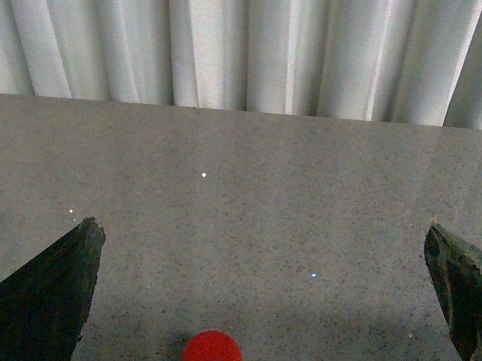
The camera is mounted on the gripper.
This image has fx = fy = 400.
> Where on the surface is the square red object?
The red object is round, not square, and it is at the bottom edge of the photo, a little left of the middle.
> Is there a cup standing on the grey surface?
No, there is no cup on the surface.
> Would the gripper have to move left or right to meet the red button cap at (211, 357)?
left
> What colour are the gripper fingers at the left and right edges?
Black
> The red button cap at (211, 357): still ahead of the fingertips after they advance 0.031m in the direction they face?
Yes.
